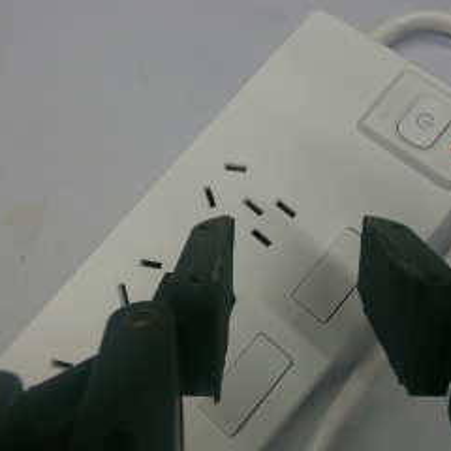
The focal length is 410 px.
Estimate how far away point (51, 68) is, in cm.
19.9
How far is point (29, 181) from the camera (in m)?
0.185
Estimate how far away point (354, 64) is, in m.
0.148
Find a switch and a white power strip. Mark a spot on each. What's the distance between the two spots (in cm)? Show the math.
Switch: pixel (425, 121), depth ≈ 13.6 cm
White power strip: pixel (344, 139), depth ≈ 14.1 cm
Gap across the image ≈ 2.7 cm
Depth gap = 14.1 − 13.6 = 0.5 cm
Distance = √(gap across the image² + depth gap²) = √(2.7² + 0.5²) = 2.7 cm
